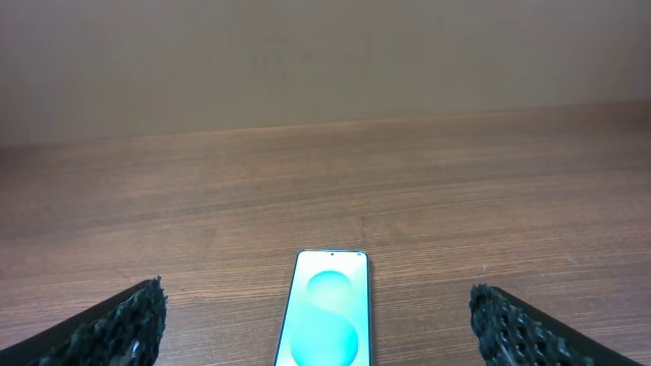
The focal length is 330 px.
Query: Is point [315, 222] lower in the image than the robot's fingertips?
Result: No
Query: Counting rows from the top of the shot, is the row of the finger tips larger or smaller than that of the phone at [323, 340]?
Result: Smaller
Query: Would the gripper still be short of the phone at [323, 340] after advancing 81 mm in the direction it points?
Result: Yes
